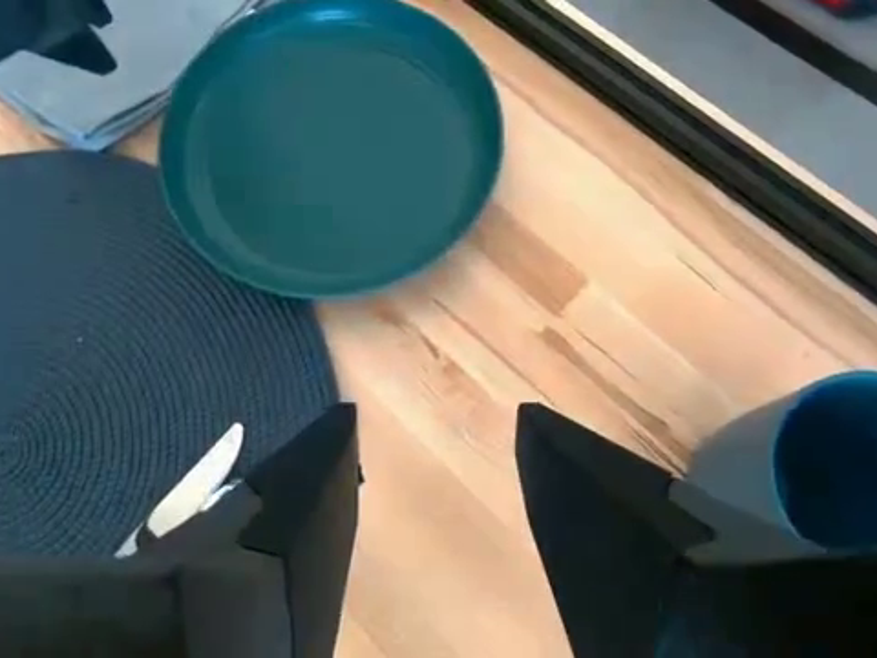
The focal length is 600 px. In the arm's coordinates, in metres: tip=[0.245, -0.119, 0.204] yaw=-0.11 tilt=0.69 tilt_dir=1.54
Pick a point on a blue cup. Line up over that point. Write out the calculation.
Blue cup: at (843, 463)
Spot straight below the gripper: (434, 498)
Error right in the picture ~ 0.190 m
Error up in the picture ~ 0.012 m
Picture right, in the arm's axes = (cos(yaw), sin(yaw)) = (cos(-0.11), sin(-0.11)) = (0.994, -0.110)
Picture up, in the arm's axes = (-sin(yaw), cos(yaw)) = (0.110, 0.994)
Move = error right * picture right + error up * picture up = 0.190 * (0.994, -0.110) + 0.012 * (0.110, 0.994) = (0.190, -0.009) m
New position = tip + move = (0.245, -0.119) + (0.190, -0.009) = (0.435, -0.128) m
Length of the move = sqrt(0.190**2 + (-0.009)**2) = 0.190 m
Lined up before moving (within 0.02 m)? 0.190 >= 0.02, so no
